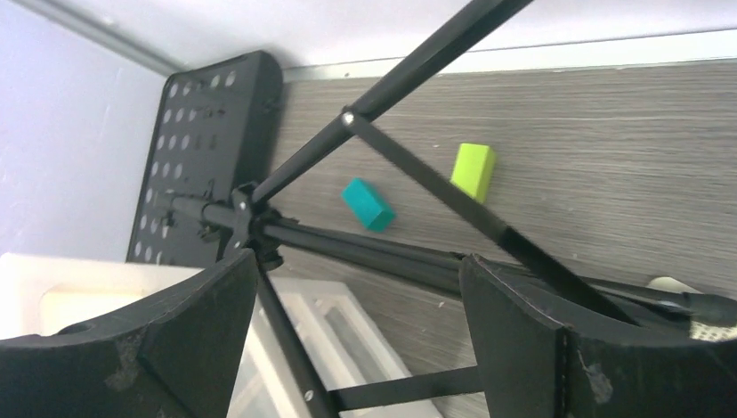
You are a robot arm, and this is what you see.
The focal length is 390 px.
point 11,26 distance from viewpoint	470 mm.
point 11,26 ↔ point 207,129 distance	259 mm.
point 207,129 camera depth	510 mm.
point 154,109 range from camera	617 mm.
